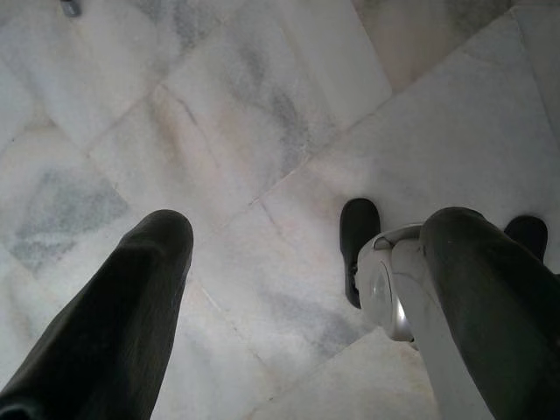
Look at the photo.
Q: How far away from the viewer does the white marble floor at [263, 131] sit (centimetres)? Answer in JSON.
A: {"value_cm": 60.7}
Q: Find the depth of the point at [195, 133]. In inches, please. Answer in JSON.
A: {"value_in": 24.3}
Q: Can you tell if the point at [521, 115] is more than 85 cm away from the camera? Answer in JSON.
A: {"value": false}
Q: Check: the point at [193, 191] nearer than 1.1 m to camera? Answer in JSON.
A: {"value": true}
